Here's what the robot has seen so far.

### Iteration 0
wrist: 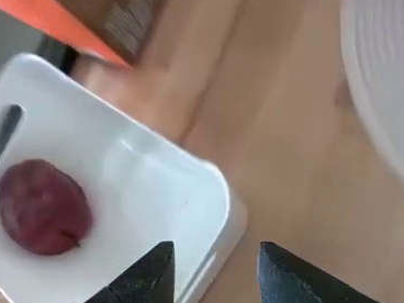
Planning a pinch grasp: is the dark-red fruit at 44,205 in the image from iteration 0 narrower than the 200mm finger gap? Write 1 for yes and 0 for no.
1

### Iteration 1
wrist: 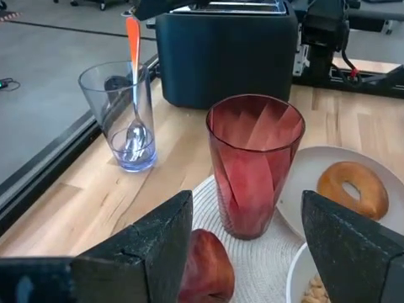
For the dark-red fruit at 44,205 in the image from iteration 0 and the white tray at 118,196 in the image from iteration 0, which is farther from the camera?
The white tray
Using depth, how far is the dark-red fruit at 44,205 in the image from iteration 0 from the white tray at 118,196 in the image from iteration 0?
62mm
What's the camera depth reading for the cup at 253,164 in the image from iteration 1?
231mm
